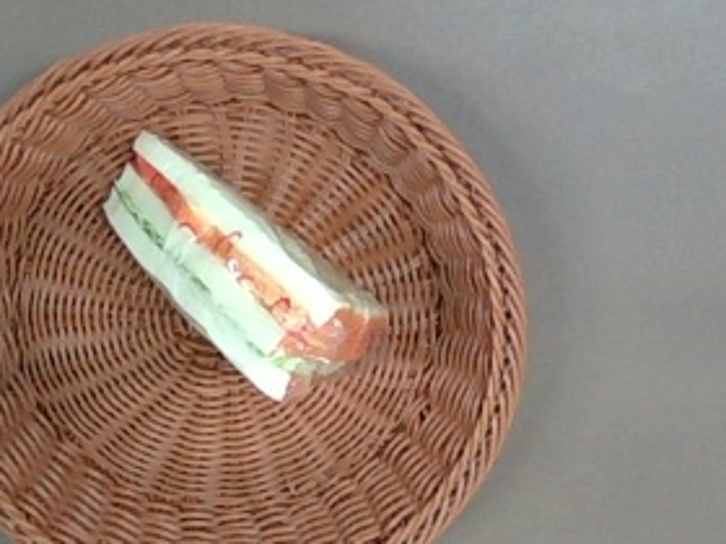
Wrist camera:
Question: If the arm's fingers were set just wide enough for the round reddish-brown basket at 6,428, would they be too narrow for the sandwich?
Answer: No

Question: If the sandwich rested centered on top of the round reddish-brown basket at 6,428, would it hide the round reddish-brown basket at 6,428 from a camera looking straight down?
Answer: No

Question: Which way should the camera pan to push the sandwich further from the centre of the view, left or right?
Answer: Right

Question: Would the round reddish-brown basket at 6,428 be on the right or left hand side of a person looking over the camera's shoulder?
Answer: Left

